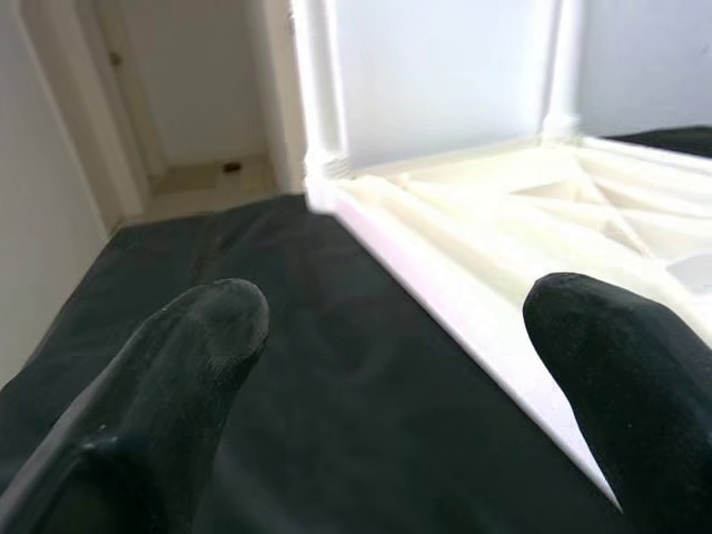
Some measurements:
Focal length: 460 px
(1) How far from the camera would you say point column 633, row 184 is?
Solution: Approx. 0.469 metres
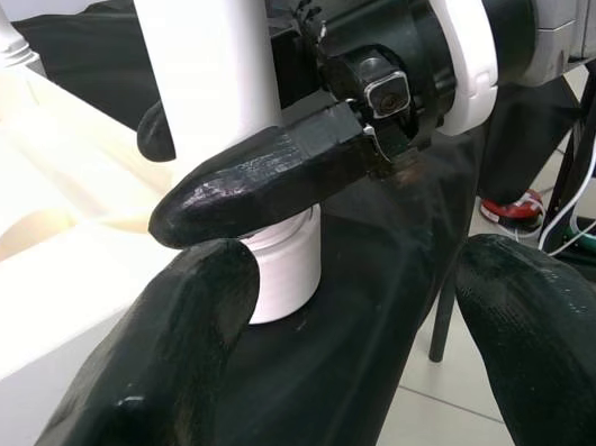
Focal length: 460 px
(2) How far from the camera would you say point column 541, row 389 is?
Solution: Approx. 0.065 metres
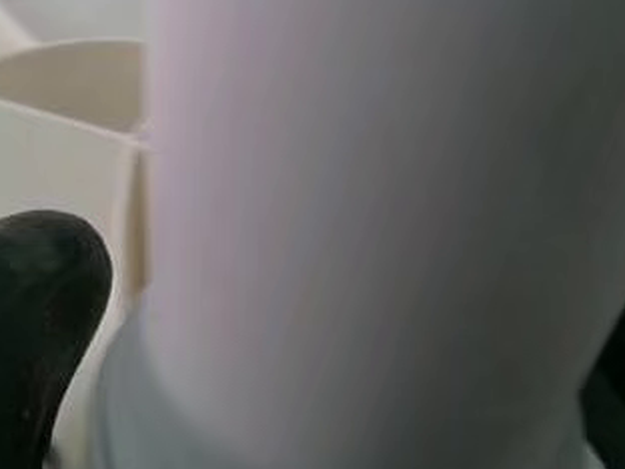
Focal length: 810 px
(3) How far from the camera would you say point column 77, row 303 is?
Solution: Approx. 0.077 metres
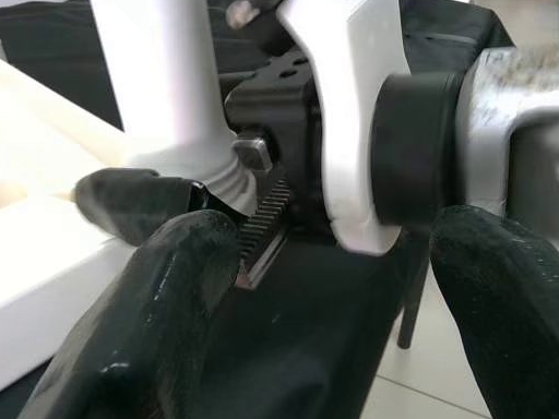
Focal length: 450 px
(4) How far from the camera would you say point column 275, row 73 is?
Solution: Approx. 0.114 metres
